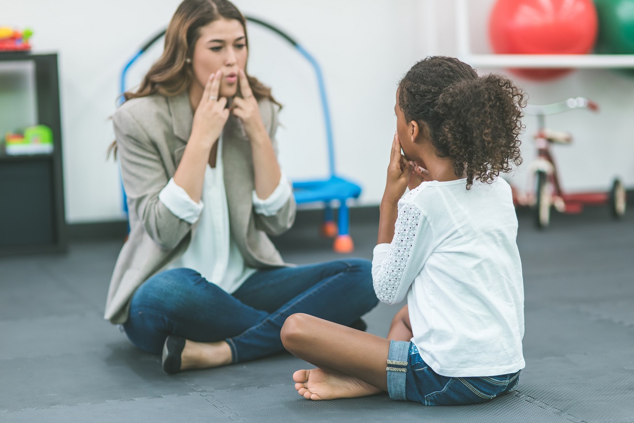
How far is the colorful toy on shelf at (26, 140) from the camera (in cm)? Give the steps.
Edges: (5, 141), (52, 139)
Real size ≈ 22.4 cm
Apparent size = √((52 - 5)² + (141 - 139)²) = 47 px
Focal length ≈ 1440 px
Depth = focal length · real size / apparent size = 1440 · 22.4 / 47 = 686.3 cm
